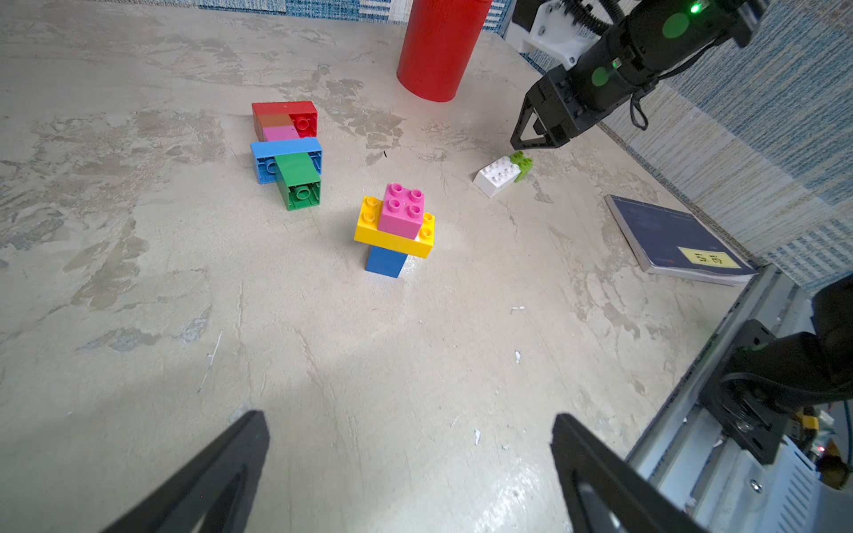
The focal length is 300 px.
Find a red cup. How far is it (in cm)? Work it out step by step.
Position in the image: (439, 45)
Edges: (406, 30), (471, 54)
Span in pixels = √((471 - 406)² + (54 - 30)²) = 69 px
Real span ≈ 10.0 cm
Distance from the camera = focal length · real span / span in pixels = 300 · 10.0 / 69 = 43.5 cm
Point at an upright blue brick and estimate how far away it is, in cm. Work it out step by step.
Position in the image: (385, 263)
Edges: (368, 258), (403, 266)
Span in pixels = √((403 - 368)² + (266 - 258)²) = 36 px
Real span ≈ 3.1 cm
Distance from the camera = focal length · real span / span in pixels = 300 · 3.1 / 36 = 25.8 cm
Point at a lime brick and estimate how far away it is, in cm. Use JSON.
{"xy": [521, 163], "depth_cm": 41.0}
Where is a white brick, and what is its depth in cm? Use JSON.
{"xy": [496, 176], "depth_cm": 37.8}
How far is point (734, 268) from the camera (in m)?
0.427
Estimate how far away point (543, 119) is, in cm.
33.1
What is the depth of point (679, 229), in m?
0.463
